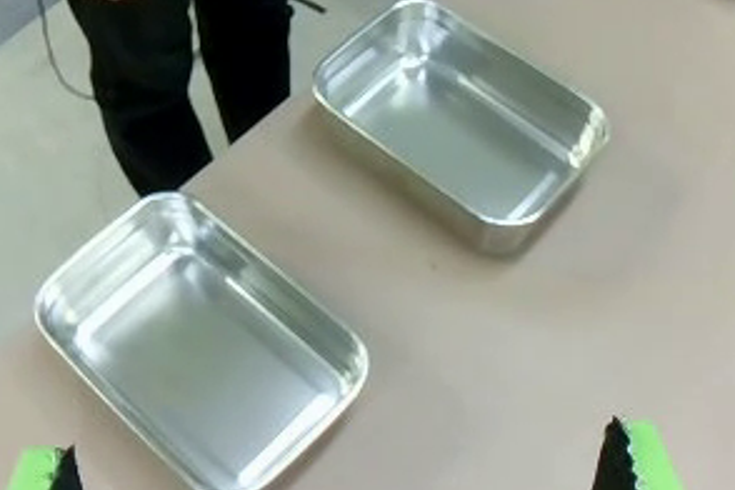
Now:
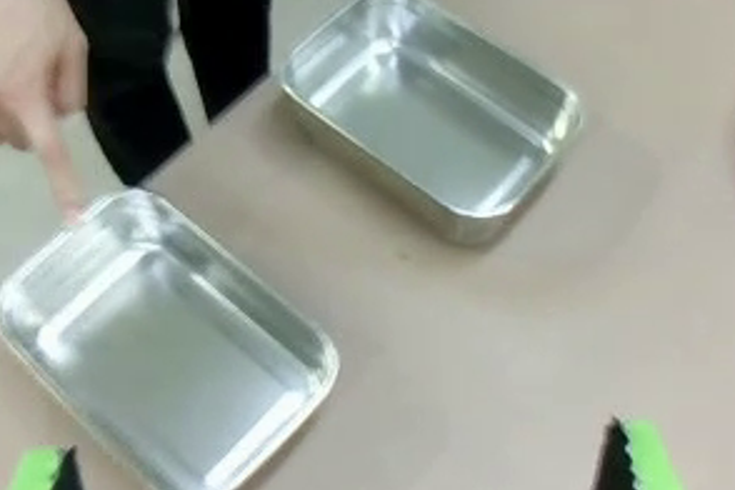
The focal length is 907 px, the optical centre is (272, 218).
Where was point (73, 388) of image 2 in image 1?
[110, 386]
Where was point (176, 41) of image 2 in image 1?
[197, 65]
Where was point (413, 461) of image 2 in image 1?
[440, 463]
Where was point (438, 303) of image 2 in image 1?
[466, 310]
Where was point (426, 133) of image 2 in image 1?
[454, 146]
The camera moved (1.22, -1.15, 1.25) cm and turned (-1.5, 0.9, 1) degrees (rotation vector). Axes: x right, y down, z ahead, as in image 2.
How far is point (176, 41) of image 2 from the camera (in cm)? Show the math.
Match in image 1: (197, 65)
Lens distortion: small
Without the rotation = (197, 65) rotated by (1.5, -0.9, -1) degrees = (179, 42)
Shift in x = 179 - 176 = 3 px, too small to triangulate
Estimated depth ~ 183.1 cm
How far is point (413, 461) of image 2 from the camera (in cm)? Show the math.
Match in image 1: (440, 463)
Lens distortion: too large to triangulate
Estimated depth ~ 51.3 cm
